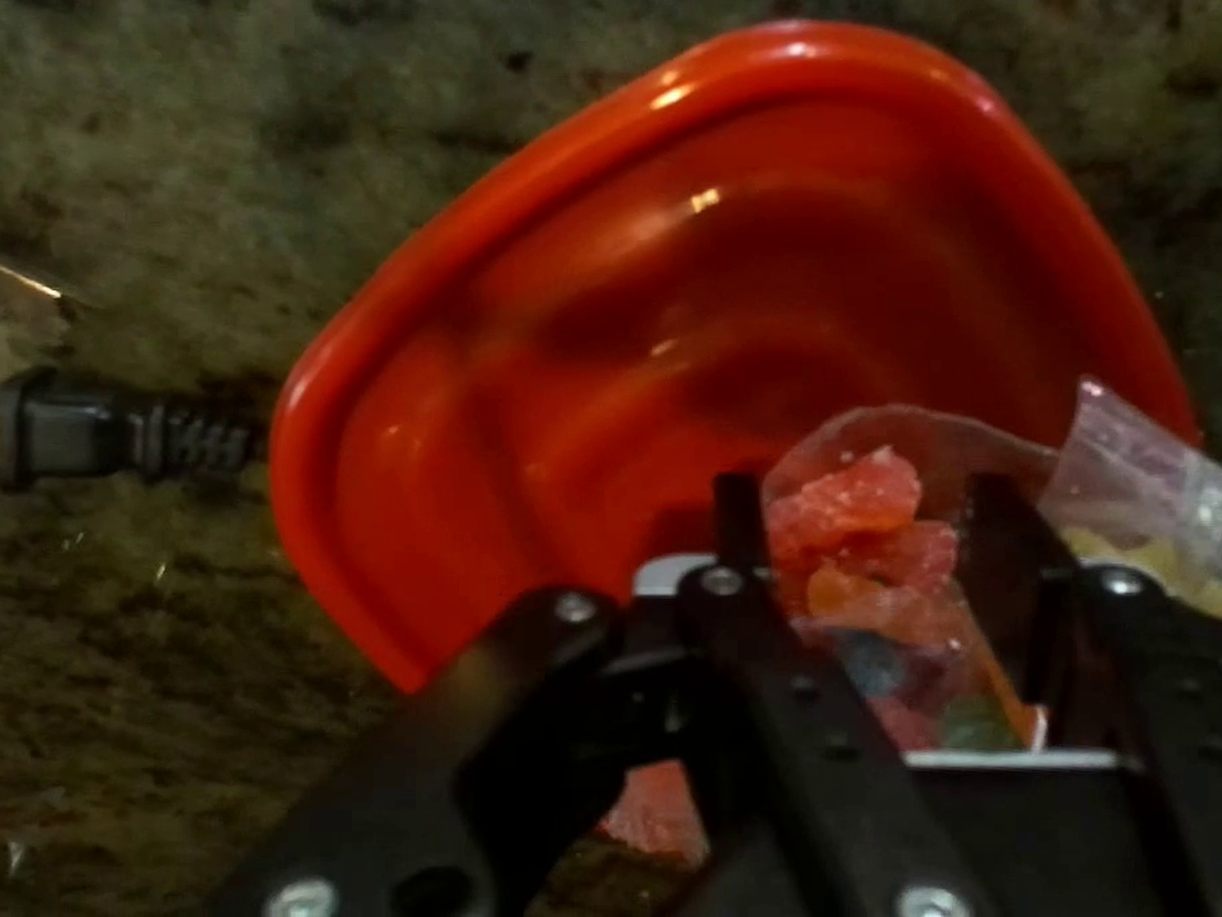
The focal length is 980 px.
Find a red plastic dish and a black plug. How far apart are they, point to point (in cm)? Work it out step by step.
Red plastic dish: pixel (568, 289), depth ≈ 16.4 cm
Black plug: pixel (72, 430), depth ≈ 16.4 cm
Offset in the image plane ≈ 8.6 cm
Depth offset = 16.4 − 16.4 = 0.0 cm
Straight-line distance = √(offset in the image plane² + depth offset²) = √(8.6² + 0.0²) = 8.6 cm
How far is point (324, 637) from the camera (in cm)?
21.4
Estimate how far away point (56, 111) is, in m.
0.159
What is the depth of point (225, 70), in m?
0.156
